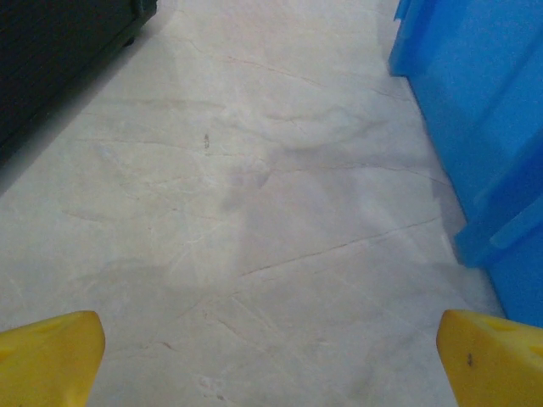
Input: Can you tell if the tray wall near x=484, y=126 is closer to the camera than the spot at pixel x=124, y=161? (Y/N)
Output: Y
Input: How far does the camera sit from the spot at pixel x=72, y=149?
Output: roughly 18.2 centimeters
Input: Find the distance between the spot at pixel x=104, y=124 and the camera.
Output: roughly 19.4 centimeters
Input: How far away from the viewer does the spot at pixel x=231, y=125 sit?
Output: roughly 19.5 centimeters
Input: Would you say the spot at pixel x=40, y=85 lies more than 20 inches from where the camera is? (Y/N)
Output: N
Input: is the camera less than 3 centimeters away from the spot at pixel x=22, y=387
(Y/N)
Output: N
